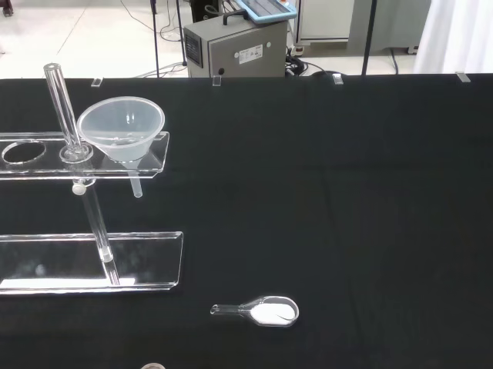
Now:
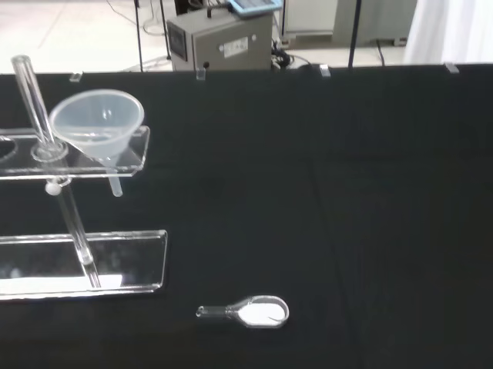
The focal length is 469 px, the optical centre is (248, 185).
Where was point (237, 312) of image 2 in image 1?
[249, 311]
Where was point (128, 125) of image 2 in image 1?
[150, 130]
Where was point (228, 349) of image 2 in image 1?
[240, 345]
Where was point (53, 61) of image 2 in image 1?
[72, 66]
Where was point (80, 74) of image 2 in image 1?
[101, 79]
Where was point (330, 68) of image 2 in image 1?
[343, 76]
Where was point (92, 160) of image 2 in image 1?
[116, 162]
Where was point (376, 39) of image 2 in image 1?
[389, 47]
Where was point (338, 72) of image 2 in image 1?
[351, 80]
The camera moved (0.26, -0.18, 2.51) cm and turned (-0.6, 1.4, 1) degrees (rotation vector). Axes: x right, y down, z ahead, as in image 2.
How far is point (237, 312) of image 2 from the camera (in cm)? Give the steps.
Same point in image 1: (249, 311)
Lens distortion: small
Without the rotation = (249, 311) rotated by (0.6, -1.4, -1) degrees = (240, 306)
Shift in y = 306 - 312 = -6 px, too small to triangulate
Depth by eye ≈ 55.1 cm
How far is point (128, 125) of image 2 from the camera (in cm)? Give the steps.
Same point in image 1: (150, 130)
Lens distortion: small
Without the rotation = (150, 130) rotated by (0.6, -1.4, -1) degrees = (137, 127)
Shift in x = 137 - 128 = 9 px, too small to triangulate
Depth by eye ≈ 48.5 cm
